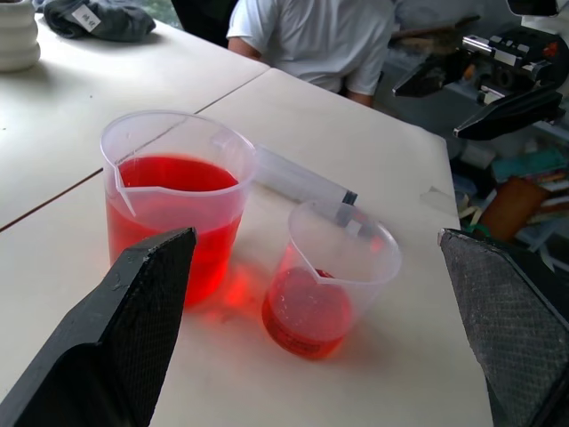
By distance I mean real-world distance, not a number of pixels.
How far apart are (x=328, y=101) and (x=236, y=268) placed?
1.559ft

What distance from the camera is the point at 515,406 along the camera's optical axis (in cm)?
6.7

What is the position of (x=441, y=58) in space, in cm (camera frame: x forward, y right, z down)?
(28.6, 13.0, -13.0)

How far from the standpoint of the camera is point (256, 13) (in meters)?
0.90

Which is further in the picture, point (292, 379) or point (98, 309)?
point (292, 379)

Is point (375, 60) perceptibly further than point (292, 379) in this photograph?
Yes

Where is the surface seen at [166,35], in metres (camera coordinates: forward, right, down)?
(0.676, -0.227, -0.352)

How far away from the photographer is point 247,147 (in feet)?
0.78

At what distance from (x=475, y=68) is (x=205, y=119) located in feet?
0.81

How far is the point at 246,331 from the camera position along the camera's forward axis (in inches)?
9.78

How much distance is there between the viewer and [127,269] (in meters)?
0.07

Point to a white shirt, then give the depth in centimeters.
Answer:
(311, 40), 97.3 centimeters

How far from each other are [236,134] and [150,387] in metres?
0.19

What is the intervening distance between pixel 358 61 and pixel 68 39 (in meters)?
0.80

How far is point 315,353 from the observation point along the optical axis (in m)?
0.24

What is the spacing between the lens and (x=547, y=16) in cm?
27.0

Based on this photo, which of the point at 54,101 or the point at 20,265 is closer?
the point at 20,265

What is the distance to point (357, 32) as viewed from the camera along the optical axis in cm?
100.3
